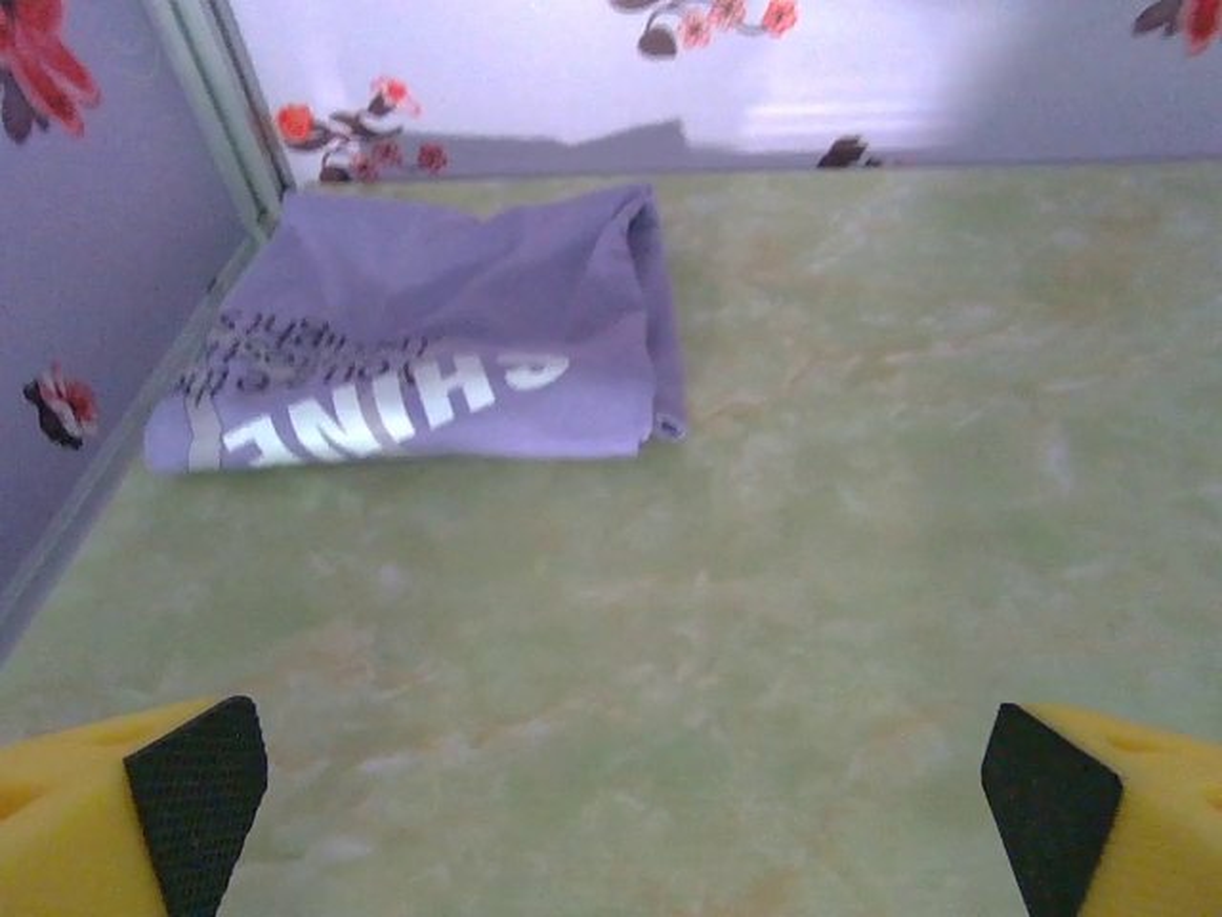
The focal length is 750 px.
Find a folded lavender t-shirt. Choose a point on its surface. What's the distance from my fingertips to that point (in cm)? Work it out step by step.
Where the fingertips would meet: at (619, 692), depth ~ 9.5 cm
Folded lavender t-shirt: at (440, 344), depth ~ 32.5 cm
Ahead = object depth - fingertip depth = 32.5 - 9.5 = 23.0 cm
Right of the fingertips ~ -7.5 cm
Down from the fingertips ~ -7.9 cm
Total distance = sqrt(ahead**2 + right**2 + down**2) = sqrt(23.0**2 + (-7.5)**2 + (-7.9)**2) = 25.4 cm
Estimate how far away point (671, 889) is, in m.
0.20
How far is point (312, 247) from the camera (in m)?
0.40
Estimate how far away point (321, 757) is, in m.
0.23
